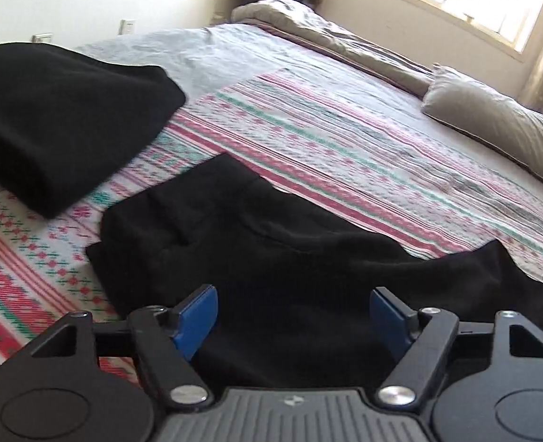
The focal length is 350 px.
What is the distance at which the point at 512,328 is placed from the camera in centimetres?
7.4

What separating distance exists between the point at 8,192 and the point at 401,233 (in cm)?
38.9

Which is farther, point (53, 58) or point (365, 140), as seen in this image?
point (365, 140)

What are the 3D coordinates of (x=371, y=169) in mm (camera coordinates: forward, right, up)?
(479, 140, 72)

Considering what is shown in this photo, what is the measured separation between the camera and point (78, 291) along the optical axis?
19.9 cm

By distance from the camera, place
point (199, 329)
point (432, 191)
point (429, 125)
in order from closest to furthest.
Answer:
1. point (199, 329)
2. point (432, 191)
3. point (429, 125)

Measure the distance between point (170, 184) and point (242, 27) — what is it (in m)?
0.99

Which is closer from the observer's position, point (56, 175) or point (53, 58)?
point (56, 175)

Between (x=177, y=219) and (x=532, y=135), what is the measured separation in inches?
41.36

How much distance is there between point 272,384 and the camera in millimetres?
176

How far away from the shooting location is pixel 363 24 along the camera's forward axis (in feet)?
7.12

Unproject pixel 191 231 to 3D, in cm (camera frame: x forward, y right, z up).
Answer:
(22.6, -5.2, -0.7)

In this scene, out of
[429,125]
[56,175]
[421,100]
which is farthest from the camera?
[421,100]

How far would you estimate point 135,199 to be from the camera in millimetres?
227

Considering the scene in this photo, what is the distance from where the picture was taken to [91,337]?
0.266ft

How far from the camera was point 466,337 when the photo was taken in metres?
0.08

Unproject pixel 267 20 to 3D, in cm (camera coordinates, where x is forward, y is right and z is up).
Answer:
(112.8, -2.6, 72.3)

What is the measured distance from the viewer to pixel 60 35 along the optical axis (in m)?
1.03

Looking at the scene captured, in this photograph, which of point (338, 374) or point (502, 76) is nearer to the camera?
point (338, 374)

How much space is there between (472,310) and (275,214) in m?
0.19

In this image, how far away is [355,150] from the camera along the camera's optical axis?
1.671 feet

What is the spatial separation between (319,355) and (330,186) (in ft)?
0.78

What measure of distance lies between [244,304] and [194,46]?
645 millimetres
